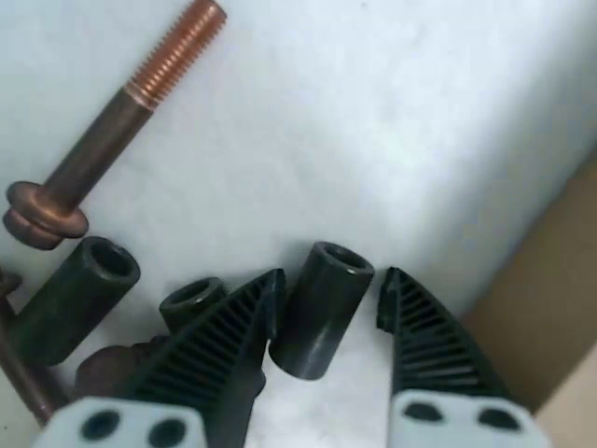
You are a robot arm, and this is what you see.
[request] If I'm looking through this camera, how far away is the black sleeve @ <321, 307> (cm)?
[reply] Maybe 11.2 centimeters.
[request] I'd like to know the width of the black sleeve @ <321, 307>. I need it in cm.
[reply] Somewhere near 1.8 centimeters.
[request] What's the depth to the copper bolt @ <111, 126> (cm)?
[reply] Maybe 10.1 centimeters.
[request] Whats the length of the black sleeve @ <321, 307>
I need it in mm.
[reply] 38 millimeters, roughly.
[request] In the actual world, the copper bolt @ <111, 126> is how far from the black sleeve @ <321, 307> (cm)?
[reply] That's roughly 6.9 centimeters.
